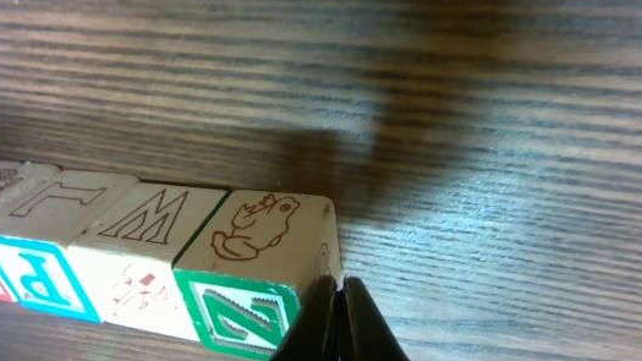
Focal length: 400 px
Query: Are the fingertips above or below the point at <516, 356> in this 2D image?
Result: The fingertips appear above the point at <516, 356> in the 2D image.
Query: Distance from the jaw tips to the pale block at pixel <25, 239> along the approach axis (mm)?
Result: 8 millimeters or so.
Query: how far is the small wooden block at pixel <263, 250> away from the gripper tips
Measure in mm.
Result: Around 21 millimeters, I'd say.
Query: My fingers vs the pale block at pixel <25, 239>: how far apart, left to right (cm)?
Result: 7.8 centimeters left or so.
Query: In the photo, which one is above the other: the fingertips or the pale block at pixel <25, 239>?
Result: The pale block at pixel <25, 239> appears above the fingertips in the photo.
